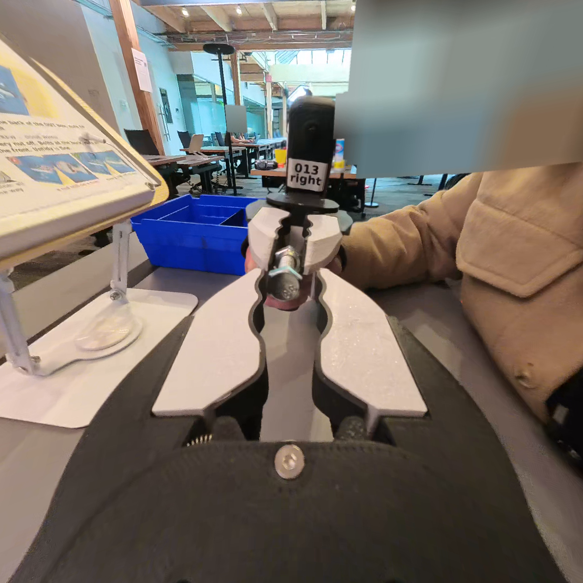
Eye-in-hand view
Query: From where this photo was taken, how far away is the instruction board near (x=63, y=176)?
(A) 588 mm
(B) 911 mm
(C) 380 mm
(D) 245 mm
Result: D
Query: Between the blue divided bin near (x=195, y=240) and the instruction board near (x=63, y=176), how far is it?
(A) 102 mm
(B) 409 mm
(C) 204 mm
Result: C
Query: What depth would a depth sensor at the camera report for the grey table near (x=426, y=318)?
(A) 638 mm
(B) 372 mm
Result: B
